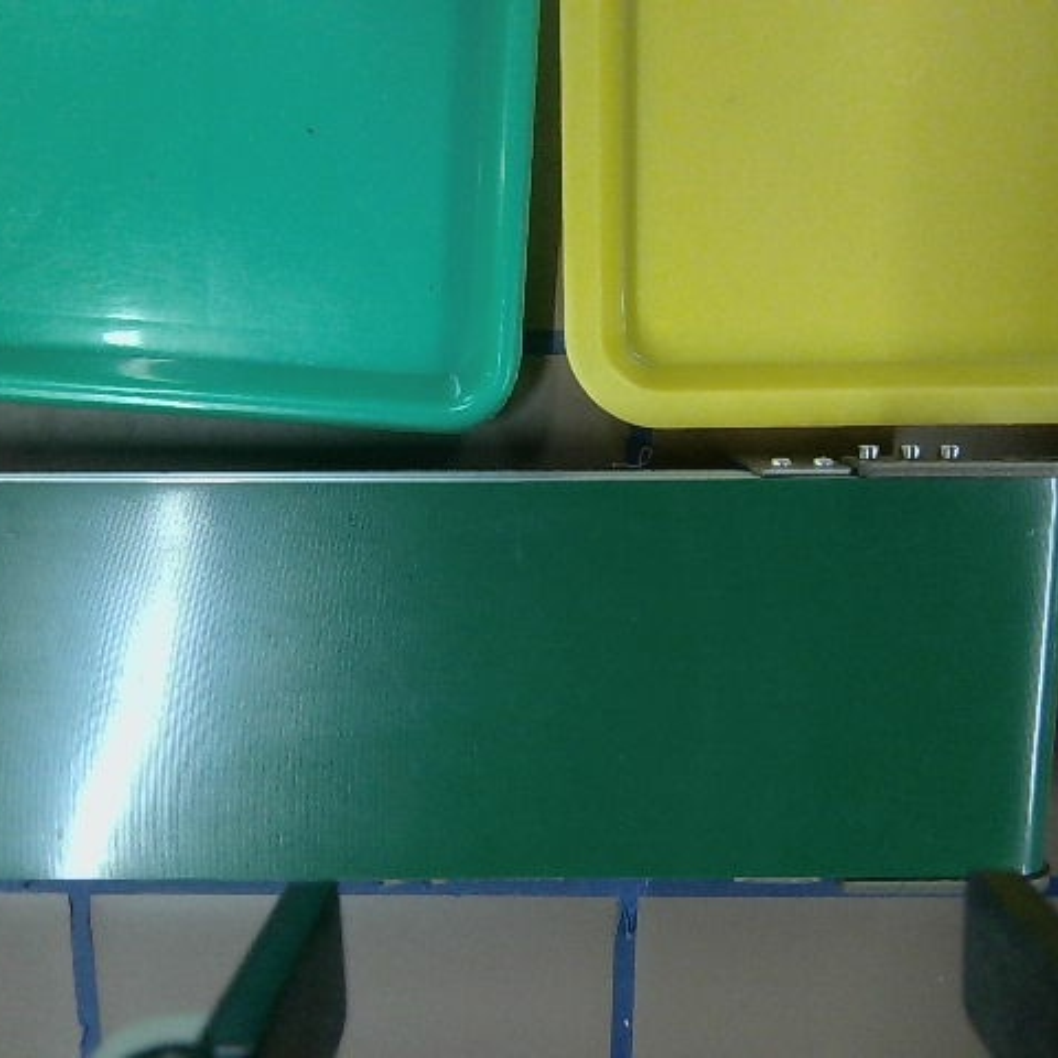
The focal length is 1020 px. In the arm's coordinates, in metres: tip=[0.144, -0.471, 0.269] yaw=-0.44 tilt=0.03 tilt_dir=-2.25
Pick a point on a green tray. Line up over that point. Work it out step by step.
Green tray: pixel (241, 208)
Where the gripper would land: (610, 625)
Gap right in the image ≈ -0.142 m
Gap up in the image ≈ 0.158 m
Image right, in the arm's axes = (cos(yaw), sin(yaw)) = (cos(-0.44), sin(-0.44)) = (0.905, -0.426)
Image up, in the arm's axes = (-sin(yaw), cos(yaw)) = (0.426, 0.905)
Move = gap right × image right + gap up × image up = -0.142 × (0.905, -0.426) + 0.158 × (0.426, 0.905) = (-0.061, 0.203) m
New position = tip + move = (0.144, -0.471) + (-0.061, 0.203) = (0.083, -0.268) m
Distance to move = √((-0.061)² + 0.203²) = 0.212 m
Lined up before moving (within 0.02 m)? 0.212 ≥ 0.02, so no
